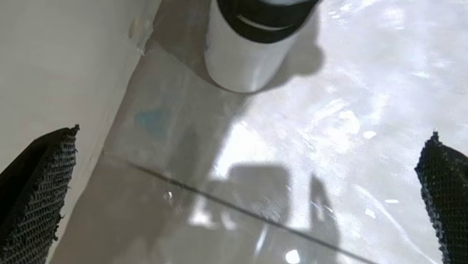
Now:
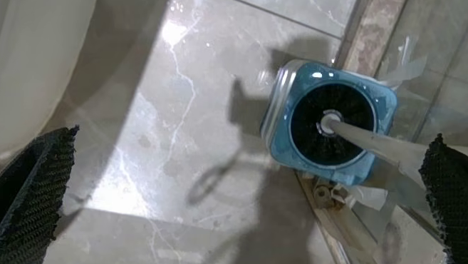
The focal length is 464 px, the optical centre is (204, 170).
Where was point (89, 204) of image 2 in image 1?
out of view
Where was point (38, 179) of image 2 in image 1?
on the gripper
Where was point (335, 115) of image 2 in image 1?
out of view
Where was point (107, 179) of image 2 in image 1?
out of view
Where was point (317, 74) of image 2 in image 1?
out of view
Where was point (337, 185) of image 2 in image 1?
out of view
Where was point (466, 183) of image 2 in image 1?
on the gripper
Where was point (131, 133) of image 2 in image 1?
out of view
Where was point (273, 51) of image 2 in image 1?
out of view
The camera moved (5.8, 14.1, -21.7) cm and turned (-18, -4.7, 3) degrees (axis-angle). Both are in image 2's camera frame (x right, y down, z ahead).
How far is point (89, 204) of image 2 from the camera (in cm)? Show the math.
In image 1: out of view, so can't triangulate
Estimated depth: about 65.4 cm
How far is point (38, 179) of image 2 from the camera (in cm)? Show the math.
In image 1: it moves with the camera, so can't triangulate
Estimated depth: about 9.6 cm
